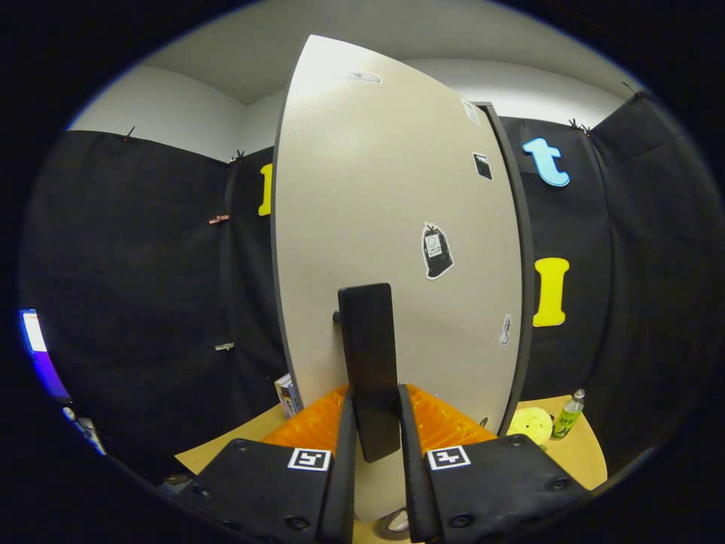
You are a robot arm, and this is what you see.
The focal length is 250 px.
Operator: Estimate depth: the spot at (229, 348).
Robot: approx. 40.1 inches
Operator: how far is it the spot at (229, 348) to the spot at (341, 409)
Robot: approx. 45.8 inches
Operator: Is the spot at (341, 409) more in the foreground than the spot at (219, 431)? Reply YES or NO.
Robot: YES
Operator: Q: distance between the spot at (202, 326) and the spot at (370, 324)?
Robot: approx. 43.9 inches
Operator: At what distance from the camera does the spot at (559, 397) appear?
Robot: approx. 21.5 inches
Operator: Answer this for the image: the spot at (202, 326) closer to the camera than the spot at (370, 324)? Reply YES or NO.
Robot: NO
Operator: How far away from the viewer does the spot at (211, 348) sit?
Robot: approx. 36.8 inches
